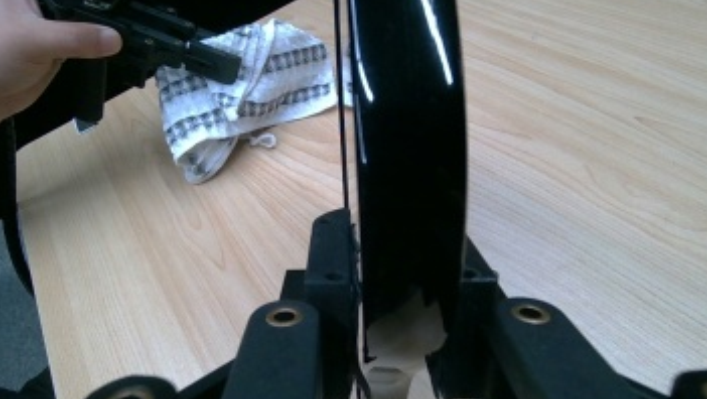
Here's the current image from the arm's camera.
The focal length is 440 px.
In this image, the depth of the spot at (679, 333) is roughly 21 cm.
The spot at (639, 355) sits 21 cm from the camera.
The camera sees the spot at (564, 359) at a depth of 6 cm.
